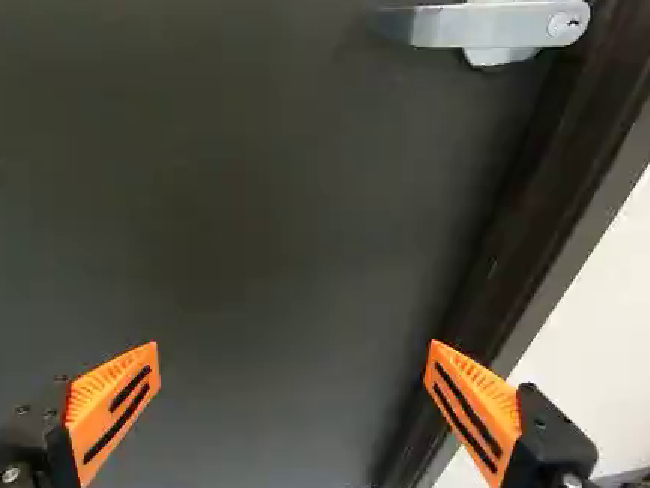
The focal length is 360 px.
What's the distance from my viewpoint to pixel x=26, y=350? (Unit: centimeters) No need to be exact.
40 centimeters
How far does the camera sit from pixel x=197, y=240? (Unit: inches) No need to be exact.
15 inches
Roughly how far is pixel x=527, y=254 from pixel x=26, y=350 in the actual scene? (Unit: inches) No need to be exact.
24 inches
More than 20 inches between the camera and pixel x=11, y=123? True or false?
false
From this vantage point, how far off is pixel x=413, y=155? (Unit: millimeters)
374 millimeters
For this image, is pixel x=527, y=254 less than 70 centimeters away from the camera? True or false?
true
